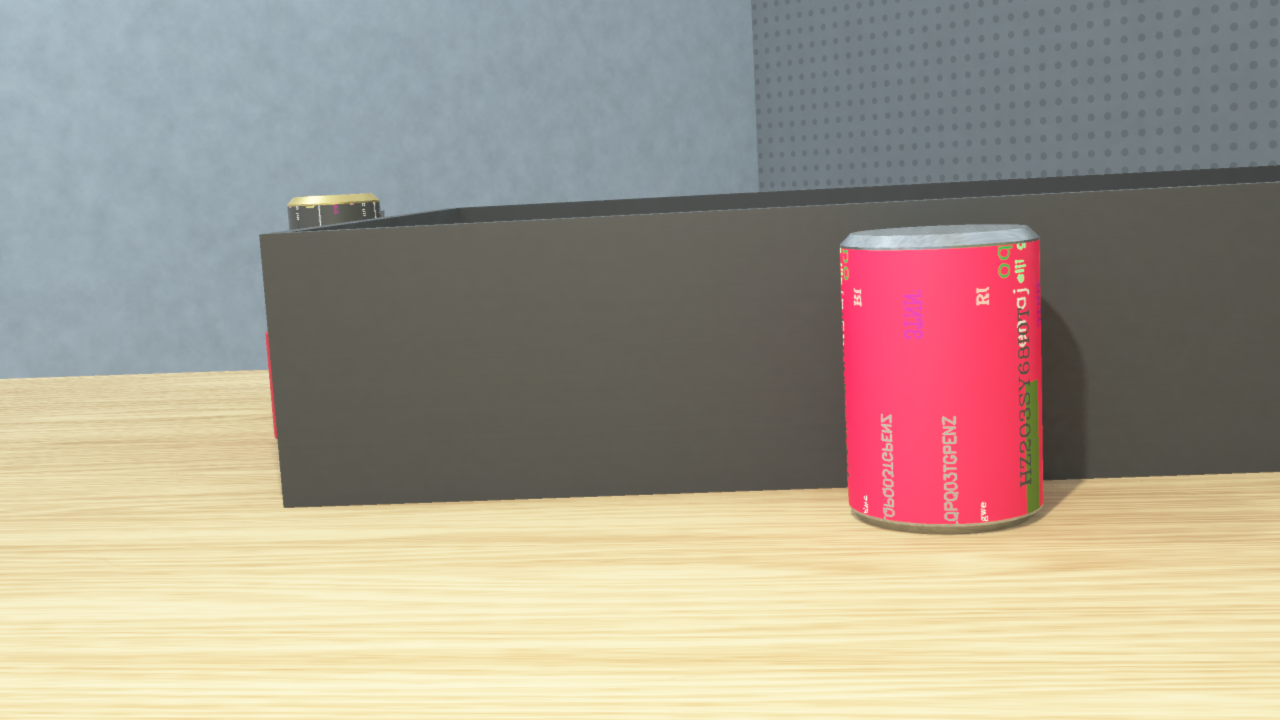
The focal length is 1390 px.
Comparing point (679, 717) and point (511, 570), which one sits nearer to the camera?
point (679, 717)

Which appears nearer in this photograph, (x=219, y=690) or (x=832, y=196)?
(x=219, y=690)

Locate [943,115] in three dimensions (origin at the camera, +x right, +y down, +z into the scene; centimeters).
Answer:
(100.0, -80.6, 456.5)

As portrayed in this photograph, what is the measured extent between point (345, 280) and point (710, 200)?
41.9cm

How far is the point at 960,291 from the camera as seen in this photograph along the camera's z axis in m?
0.49

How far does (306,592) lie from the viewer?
0.48 meters

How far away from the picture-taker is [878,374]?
1.670 ft

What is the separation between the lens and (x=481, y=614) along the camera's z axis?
44.4 centimetres

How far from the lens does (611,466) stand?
0.60 metres

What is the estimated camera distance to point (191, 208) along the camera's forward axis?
3.75 metres

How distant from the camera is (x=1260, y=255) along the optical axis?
1.857ft

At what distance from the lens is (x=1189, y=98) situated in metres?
3.94

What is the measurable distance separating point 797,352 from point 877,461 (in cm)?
8.3

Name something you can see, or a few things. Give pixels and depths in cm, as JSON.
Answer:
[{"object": "can", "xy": [943, 377], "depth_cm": 49.7}]

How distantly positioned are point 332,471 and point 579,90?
4.12m

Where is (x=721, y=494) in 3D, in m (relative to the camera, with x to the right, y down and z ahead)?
(0.035, 0.057, 0.590)

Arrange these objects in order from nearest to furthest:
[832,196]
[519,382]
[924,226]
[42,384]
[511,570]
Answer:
[511,570]
[924,226]
[519,382]
[832,196]
[42,384]

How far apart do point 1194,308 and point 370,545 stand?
34.7cm
